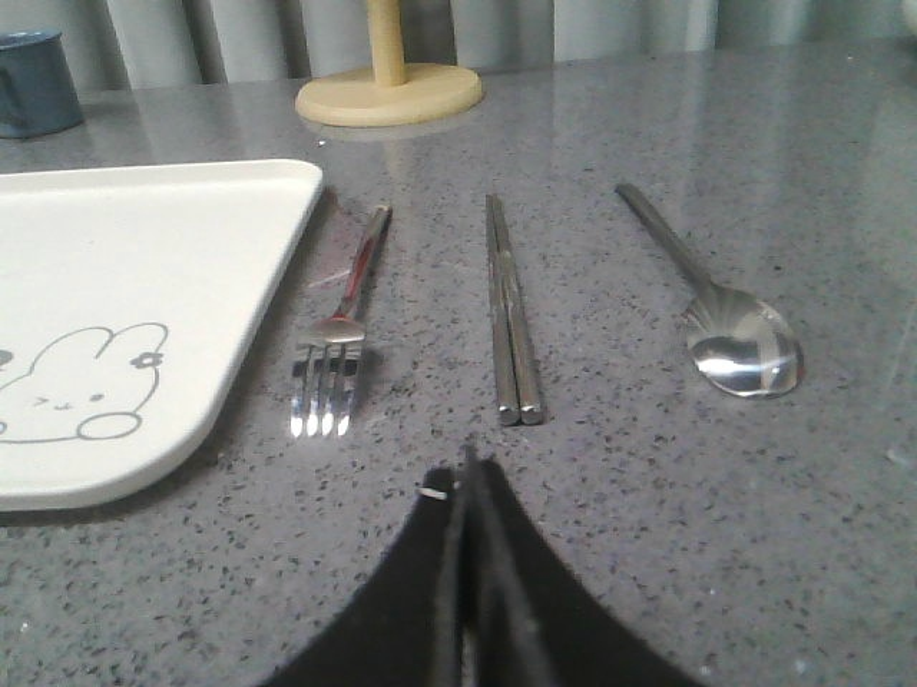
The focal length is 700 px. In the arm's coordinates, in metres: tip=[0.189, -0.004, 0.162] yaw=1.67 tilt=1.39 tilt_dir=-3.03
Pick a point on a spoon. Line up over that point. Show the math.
Spoon: pixel (715, 309)
Going straight down, the gripper lands: below the picture
Gap right in the picture ≈ 0.089 m
Gap up in the picture ≈ 0.148 m
Picture right, in the arm's axes = (cos(yaw), sin(yaw)) = (cos(1.67), sin(1.67)) = (-0.099, 0.995)
Picture up, in the arm's axes = (-sin(yaw), cos(yaw)) = (-0.995, -0.099)
Move = gap right × picture right + gap up × picture up = 0.089 × (-0.099, 0.995) + 0.148 × (-0.995, -0.099) = (-0.156, 0.074) m
Goal = tip + move = (0.189, -0.004) + (-0.156, 0.074) = (0.033, 0.070) m
Length of the move = √((-0.156)² + 0.074²) = 0.173 m
Lined up to begin with (within 0.02 m)? 0.173 ≥ 0.02, so no
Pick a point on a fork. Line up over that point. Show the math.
Fork: pixel (341, 321)
Going straight down, the gripper lands: below the picture
Gap right in the picture ≈ -0.047 m
Gap up in the picture ≈ 0.132 m
Picture right, in the arm's axes = (cos(yaw), sin(yaw)) = (cos(1.67), sin(1.67)) = (-0.099, 0.995)
Picture up, in the arm's axes = (-sin(yaw), cos(yaw)) = (-0.995, -0.099)
Move = gap right × picture right + gap up × picture up = -0.047 × (-0.099, 0.995) + 0.132 × (-0.995, -0.099) = (-0.127, -0.060) m
Goal = tip + move = (0.189, -0.004) + (-0.127, -0.060) = (0.062, -0.064) m
Length of the move = √((-0.127)² + (-0.060)²) = 0.140 m
Lined up to begin with (within 0.02 m)? 0.140 ≥ 0.02, so no
